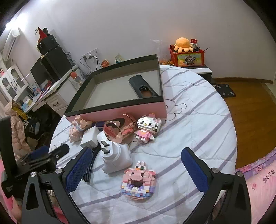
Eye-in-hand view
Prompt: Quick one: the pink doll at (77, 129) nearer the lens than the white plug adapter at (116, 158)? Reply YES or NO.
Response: NO

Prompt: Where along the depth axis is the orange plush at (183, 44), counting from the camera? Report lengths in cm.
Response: approximately 73.6 cm

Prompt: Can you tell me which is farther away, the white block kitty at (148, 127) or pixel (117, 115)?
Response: pixel (117, 115)

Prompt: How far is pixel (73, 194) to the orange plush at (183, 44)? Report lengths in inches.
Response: approximately 46.3 in

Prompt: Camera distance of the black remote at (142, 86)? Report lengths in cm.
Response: approximately 28.5 cm

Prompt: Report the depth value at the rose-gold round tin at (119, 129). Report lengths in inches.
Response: approximately 7.4 in

